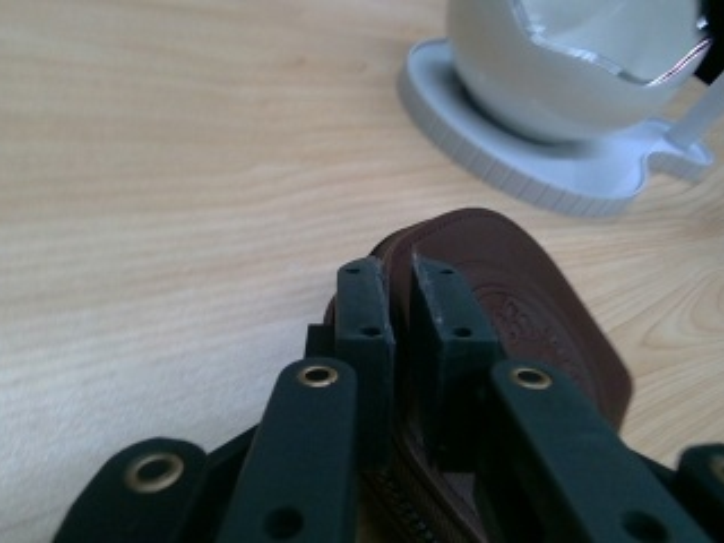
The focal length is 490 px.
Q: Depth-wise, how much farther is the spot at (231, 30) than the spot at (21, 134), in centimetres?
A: 10.6 cm
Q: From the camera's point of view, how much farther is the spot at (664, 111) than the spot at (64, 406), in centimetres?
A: 34.3 cm
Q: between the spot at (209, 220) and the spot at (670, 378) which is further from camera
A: the spot at (670, 378)
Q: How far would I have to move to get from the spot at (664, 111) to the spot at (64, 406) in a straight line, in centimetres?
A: 53.0 cm
